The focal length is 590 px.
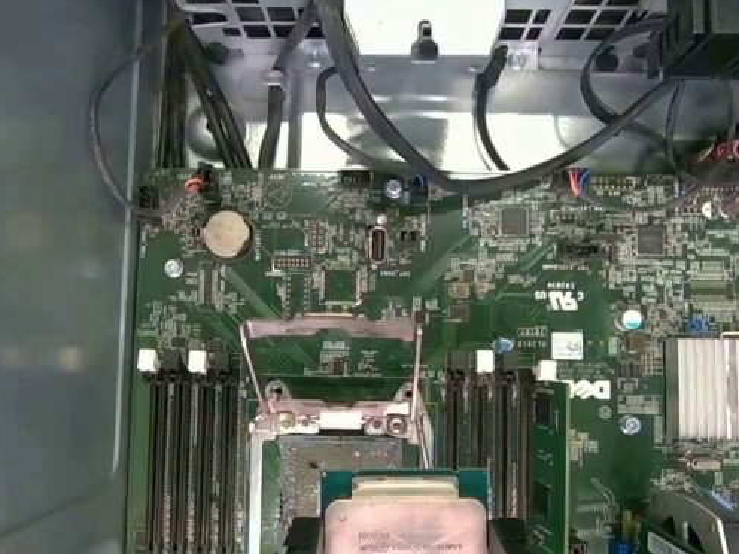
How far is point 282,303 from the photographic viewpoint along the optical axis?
25.3cm

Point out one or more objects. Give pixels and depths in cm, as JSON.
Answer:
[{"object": "finned heat sink", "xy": [727, 389], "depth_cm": 23.1}, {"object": "cpu cover", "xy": [331, 328], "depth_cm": 25.0}]

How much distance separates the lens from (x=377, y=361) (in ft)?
0.816

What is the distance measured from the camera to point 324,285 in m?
0.254

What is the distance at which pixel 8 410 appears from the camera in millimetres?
173

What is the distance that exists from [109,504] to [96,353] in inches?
2.46

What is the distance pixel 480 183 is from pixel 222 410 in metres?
0.142

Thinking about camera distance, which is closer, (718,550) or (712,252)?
(718,550)

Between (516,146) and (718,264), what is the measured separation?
10.1 cm

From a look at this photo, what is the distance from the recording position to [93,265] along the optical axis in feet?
0.738

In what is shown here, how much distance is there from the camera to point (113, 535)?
0.236 meters

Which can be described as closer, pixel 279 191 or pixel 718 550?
pixel 718 550

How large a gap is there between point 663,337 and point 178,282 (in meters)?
0.208

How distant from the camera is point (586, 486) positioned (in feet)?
0.785

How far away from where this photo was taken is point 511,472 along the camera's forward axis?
0.237m

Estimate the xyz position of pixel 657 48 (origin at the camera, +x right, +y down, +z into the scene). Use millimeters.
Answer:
(101, -80, 210)

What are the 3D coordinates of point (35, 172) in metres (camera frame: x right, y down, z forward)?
(-0.105, -0.033, 0.186)

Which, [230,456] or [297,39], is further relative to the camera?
[297,39]
